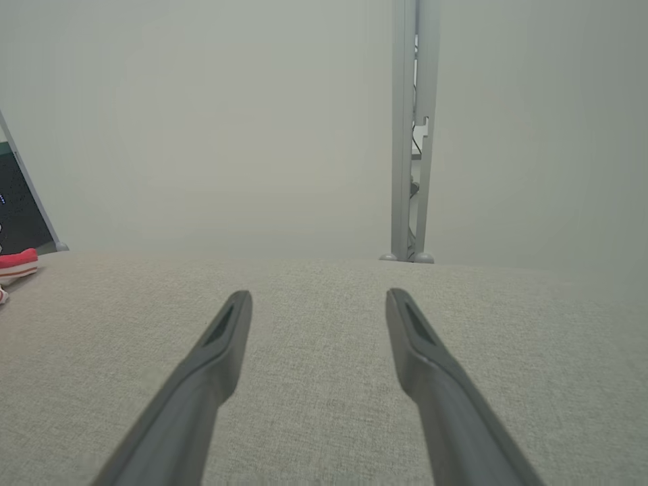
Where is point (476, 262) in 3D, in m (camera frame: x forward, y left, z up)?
(0.651, -0.295, -0.039)

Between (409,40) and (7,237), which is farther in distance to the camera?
(7,237)

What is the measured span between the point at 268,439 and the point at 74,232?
988mm

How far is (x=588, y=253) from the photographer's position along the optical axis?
588 mm

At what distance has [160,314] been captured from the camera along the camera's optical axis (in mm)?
309

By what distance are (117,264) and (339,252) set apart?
16.06 inches

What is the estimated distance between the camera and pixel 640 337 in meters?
0.245

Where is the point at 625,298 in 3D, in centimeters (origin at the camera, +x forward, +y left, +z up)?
(29.6, -27.2, -5.0)

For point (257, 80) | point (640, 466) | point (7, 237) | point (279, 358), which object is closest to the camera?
point (640, 466)

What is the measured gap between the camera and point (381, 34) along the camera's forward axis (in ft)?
1.831

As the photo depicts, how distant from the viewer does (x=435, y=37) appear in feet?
1.788

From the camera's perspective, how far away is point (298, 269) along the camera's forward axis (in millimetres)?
387

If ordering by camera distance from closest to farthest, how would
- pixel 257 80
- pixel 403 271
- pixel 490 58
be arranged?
pixel 403 271 → pixel 490 58 → pixel 257 80

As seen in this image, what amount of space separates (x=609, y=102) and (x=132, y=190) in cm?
93.4

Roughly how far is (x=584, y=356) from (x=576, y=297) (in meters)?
0.096

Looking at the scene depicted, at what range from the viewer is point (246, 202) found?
72.4cm

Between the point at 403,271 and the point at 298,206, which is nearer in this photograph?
the point at 403,271

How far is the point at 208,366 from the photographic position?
72 mm

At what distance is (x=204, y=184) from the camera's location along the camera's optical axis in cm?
73.5

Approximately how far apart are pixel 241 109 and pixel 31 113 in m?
0.564

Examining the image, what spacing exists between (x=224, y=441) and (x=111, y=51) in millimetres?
798

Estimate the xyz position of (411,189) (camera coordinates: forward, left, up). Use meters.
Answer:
(0.637, -0.163, 0.100)

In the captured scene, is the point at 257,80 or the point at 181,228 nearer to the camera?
the point at 257,80
